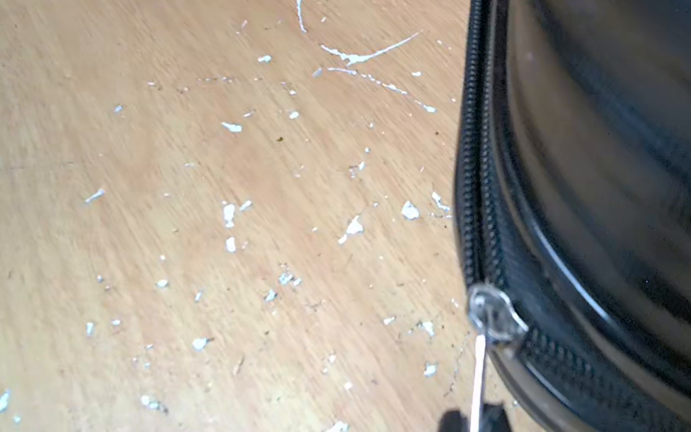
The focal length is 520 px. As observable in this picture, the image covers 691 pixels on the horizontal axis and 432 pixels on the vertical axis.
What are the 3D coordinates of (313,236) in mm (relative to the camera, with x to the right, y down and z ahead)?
(-11, 7, 237)

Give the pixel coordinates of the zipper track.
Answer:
(481, 86)

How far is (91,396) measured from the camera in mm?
227

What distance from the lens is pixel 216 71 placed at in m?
0.299

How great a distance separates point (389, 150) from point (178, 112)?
115 mm

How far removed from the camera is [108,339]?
236 mm

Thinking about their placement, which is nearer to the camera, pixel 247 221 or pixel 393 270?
pixel 393 270

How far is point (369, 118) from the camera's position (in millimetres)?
261

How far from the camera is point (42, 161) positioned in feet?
0.949

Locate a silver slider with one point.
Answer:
(496, 317)

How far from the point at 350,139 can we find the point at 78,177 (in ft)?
0.432

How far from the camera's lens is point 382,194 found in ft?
0.785

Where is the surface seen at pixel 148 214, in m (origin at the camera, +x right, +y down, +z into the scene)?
(-0.086, -0.003, 0.261)

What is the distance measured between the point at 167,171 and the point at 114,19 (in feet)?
0.413

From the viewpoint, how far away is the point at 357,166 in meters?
0.249

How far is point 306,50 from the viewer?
0.962 feet

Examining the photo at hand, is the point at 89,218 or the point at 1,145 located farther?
the point at 1,145

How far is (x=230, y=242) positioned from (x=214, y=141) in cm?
5.7

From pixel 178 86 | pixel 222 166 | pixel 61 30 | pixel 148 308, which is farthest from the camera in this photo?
pixel 61 30
